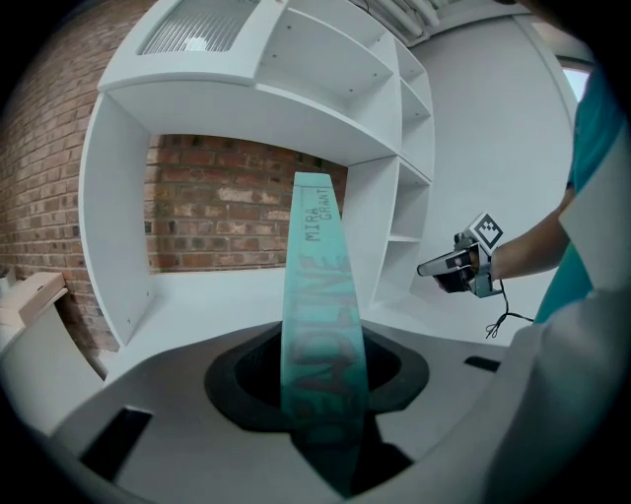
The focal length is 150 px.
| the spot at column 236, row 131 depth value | 31.7 cm. |
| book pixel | column 320, row 316 |
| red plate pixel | Can't see any red plate. |
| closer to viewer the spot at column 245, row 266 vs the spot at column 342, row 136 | The spot at column 342, row 136. |
